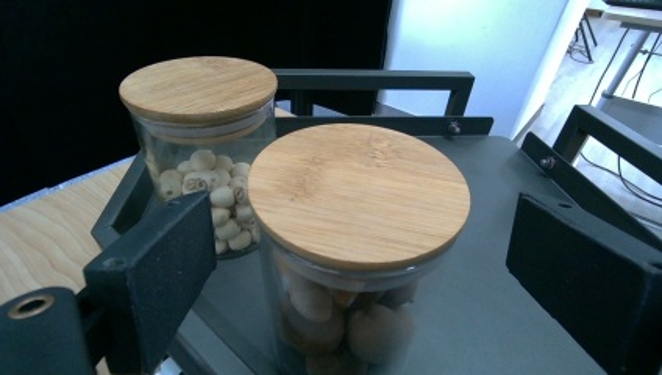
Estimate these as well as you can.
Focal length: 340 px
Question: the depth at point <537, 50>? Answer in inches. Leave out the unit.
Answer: 48.9

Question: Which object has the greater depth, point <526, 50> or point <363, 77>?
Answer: point <526, 50>

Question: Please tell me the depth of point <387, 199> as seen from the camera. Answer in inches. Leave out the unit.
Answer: 3.4

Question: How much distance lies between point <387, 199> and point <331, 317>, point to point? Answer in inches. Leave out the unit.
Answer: 1.4

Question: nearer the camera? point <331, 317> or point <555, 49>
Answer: point <331, 317>

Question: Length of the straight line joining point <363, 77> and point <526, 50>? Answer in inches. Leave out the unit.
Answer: 51.9

